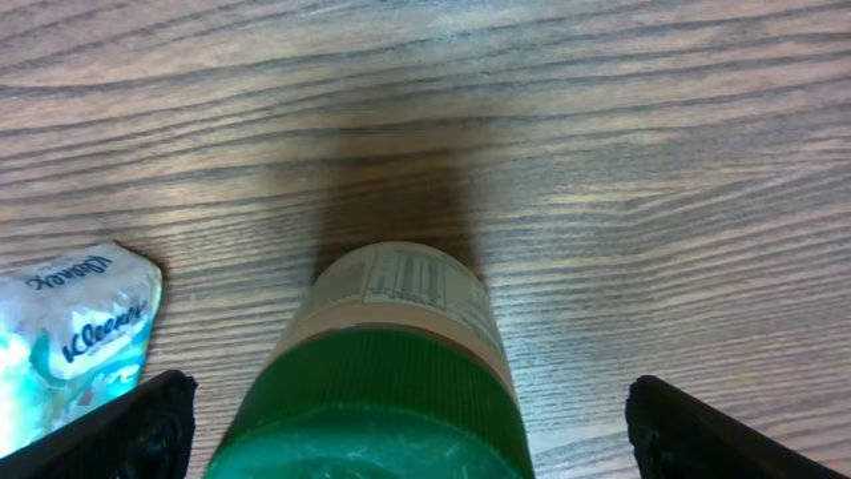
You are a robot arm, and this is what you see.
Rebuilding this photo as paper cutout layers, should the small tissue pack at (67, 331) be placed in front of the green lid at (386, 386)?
no
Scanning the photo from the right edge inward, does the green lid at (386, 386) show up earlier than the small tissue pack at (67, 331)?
yes
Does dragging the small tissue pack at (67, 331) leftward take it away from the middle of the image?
yes
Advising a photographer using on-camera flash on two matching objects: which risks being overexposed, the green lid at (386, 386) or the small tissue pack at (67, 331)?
the green lid
